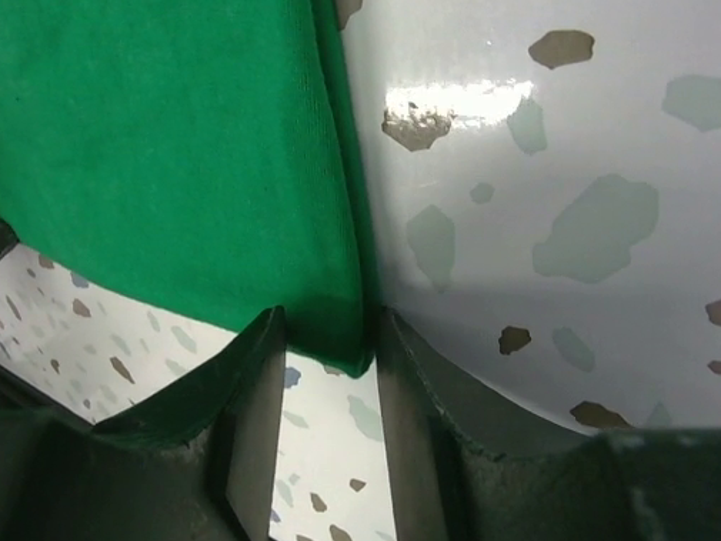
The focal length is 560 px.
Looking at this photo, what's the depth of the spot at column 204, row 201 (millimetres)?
161 millimetres
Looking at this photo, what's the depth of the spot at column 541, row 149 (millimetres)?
103 millimetres
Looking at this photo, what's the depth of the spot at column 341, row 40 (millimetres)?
116 millimetres
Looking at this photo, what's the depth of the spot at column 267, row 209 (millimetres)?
146 millimetres
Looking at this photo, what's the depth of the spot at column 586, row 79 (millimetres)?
93 millimetres
